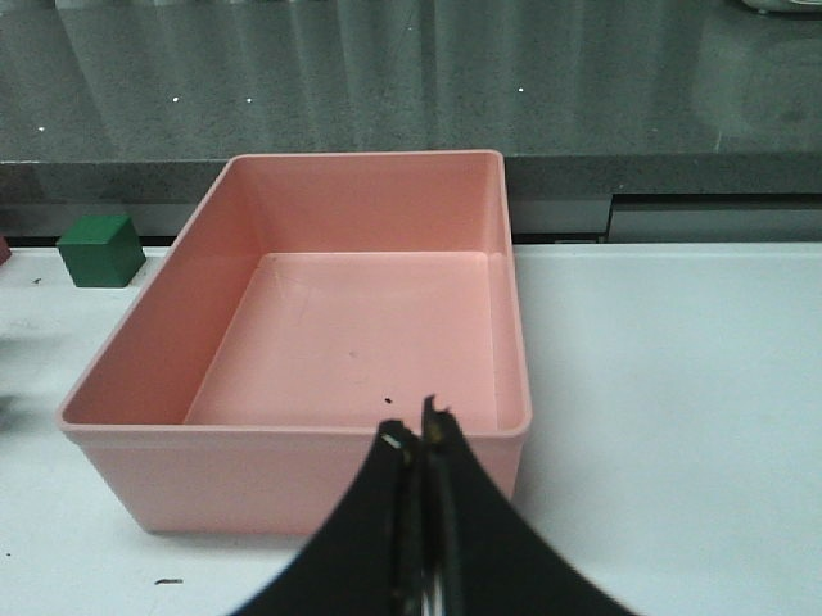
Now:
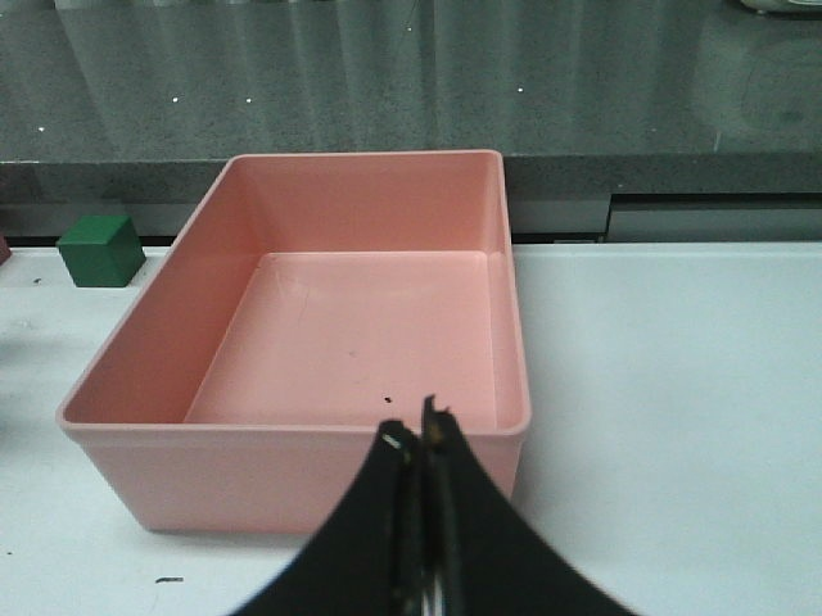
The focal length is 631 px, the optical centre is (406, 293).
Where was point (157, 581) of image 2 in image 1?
[156, 583]
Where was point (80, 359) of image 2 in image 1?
[79, 360]
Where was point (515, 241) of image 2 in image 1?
[516, 242]
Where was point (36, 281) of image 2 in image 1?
[36, 281]
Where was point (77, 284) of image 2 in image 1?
[77, 284]
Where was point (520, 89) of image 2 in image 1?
[521, 89]
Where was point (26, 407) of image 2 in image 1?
[25, 407]
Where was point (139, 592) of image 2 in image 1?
[138, 593]
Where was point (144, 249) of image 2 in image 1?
[144, 249]
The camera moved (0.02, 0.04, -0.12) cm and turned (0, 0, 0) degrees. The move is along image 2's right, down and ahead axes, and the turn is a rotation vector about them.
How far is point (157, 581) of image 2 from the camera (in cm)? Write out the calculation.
Match in image 1: (156, 583)
Lens distortion: small
Without the rotation = (156, 583) rotated by (0, 0, 0) degrees = (156, 583)
Parallax in y = 583 - 581 = 2 px, too small to triangulate
Estimated depth: about 35.6 cm
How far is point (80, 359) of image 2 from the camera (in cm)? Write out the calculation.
Match in image 1: (79, 360)
Lens distortion: small
Without the rotation = (79, 360) rotated by (0, 0, 0) degrees = (79, 360)
Parallax in x = 79 - 80 = -1 px, too small to triangulate
Estimated depth: about 50.7 cm
